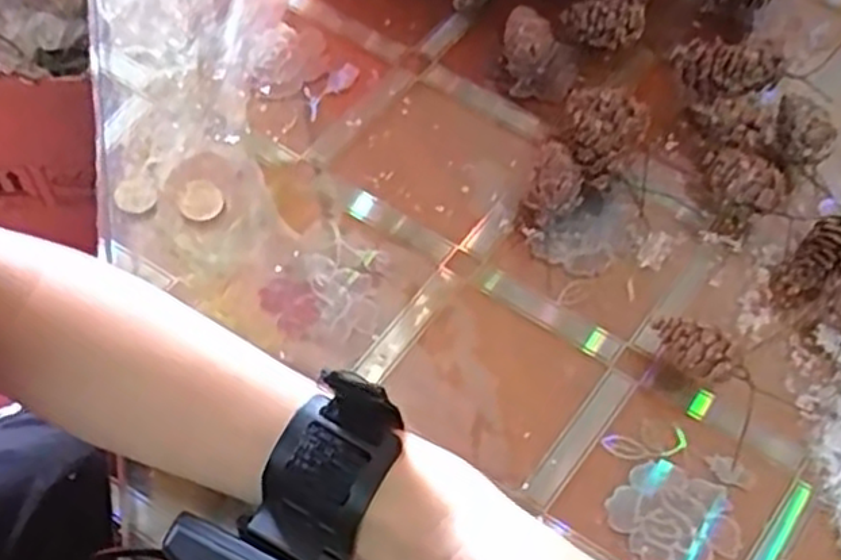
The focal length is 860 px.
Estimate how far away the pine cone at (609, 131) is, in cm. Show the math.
Edges: (600, 85), (600, 189)
Physical size ≈ 4.6 cm
Apparent size = 189 - 85 = 104 px
Depth = focal length * physical size / apparent size = 860 * 4.6 / 104 = 38.0 cm
